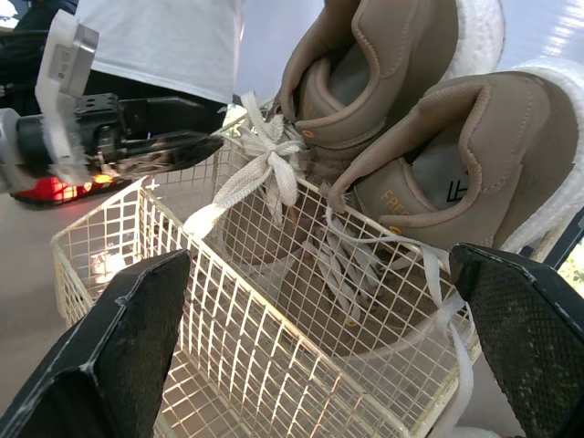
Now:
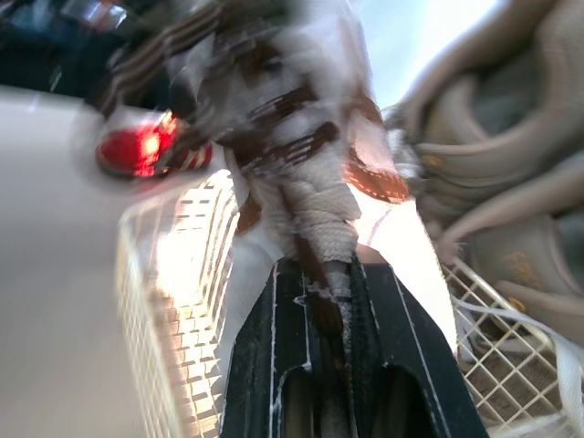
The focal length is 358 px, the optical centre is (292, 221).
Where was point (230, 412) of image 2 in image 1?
on the gripper
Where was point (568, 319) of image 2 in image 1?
[430, 230]
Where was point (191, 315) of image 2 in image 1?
hidden
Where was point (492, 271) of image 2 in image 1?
[373, 210]
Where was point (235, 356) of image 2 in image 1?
on the gripper
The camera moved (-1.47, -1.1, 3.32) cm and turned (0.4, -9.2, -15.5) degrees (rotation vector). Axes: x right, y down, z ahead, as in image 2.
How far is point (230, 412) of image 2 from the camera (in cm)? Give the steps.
Same point in image 1: it moves with the camera, so can't triangulate
Estimated depth ~ 5.7 cm
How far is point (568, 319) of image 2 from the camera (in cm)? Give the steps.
Same point in image 1: (430, 230)
Lens distortion: small
Without the rotation = (430, 230) rotated by (-0.4, 9.2, 15.5) degrees = (492, 281)
Disparity in x = 492 - 568 = -76 px
Pixels from centre = 492 - 292 = 200 px
Depth = (focal length * move right - pixels from centre * move ahead) / disparity = (358 * (-1.47) - 200 * 3.32) / (-76) = (-526.26 - 664) / (-76) = -1190.26 / (-76) = 15.7 cm
